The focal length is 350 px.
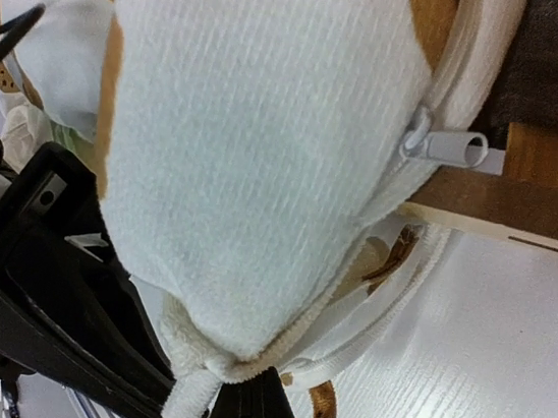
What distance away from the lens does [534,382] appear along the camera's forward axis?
0.373 feet

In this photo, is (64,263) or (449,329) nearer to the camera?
(64,263)

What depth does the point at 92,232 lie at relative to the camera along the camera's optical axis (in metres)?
0.141

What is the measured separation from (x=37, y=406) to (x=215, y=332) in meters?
0.673

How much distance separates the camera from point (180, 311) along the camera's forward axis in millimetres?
73

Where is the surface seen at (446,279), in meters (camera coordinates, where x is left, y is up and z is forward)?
(-0.078, -0.033, 0.149)

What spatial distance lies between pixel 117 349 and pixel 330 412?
0.279ft

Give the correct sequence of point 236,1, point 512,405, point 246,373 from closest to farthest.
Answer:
point 236,1 → point 246,373 → point 512,405

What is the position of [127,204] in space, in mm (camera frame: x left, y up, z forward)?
(29, 1, 63)

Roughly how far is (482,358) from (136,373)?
14.2 cm

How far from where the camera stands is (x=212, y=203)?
0.059 meters

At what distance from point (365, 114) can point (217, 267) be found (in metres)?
0.038

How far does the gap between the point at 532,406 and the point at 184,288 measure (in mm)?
158

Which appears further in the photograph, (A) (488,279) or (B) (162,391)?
(A) (488,279)

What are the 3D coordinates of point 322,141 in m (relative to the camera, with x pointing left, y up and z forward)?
(-0.006, 0.010, 0.050)

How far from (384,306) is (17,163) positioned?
1.064ft

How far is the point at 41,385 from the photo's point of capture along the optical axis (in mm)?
446

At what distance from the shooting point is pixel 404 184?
56mm

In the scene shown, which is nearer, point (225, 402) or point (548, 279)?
point (225, 402)

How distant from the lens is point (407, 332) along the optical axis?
15.6 centimetres

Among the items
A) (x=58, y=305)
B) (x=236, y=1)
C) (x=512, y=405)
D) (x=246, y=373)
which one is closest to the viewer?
(x=236, y=1)

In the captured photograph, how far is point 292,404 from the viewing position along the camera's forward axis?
0.610ft

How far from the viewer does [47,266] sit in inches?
3.60
